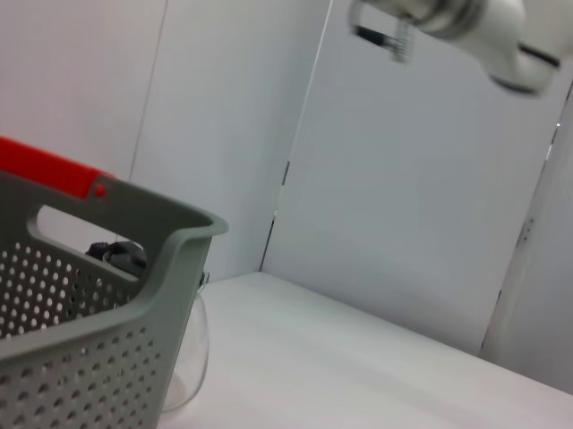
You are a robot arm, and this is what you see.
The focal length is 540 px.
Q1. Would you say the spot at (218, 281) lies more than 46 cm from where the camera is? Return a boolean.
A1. true

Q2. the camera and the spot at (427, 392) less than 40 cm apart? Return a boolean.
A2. false

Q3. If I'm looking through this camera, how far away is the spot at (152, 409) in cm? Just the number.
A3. 31.9

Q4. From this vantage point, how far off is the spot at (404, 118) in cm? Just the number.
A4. 89.3

